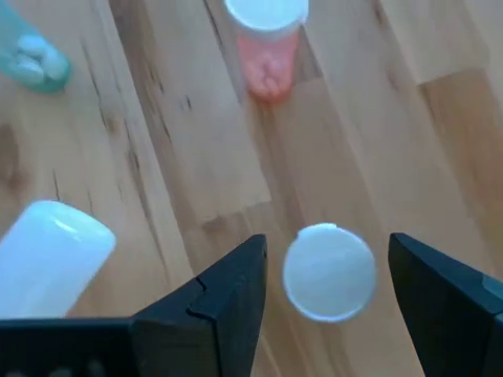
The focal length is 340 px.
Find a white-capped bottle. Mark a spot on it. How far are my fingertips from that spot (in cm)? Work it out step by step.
Where the fingertips would meet: pixel (334, 247), depth: about 10.9 cm
White-capped bottle: pixel (328, 269), depth: about 9.3 cm
Forward = object depth - fingertip depth = 9.3 - 10.9 = -1.6 cm
Right of the fingertips: about -0.3 cm
Down from the fingertips: about 0.3 cm
Straight-line distance = sqrt(forward^2 + right^2 + down^2) = sqrt((-1.6)^2 + (-0.3)^2 + 0.3^2) = 1.7 cm
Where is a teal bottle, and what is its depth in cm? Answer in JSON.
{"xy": [6, 42], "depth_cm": 12.8}
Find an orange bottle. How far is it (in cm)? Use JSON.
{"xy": [266, 42], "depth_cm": 11.3}
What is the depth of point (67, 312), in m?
0.15
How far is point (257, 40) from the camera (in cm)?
11.2
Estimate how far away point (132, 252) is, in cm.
15.3
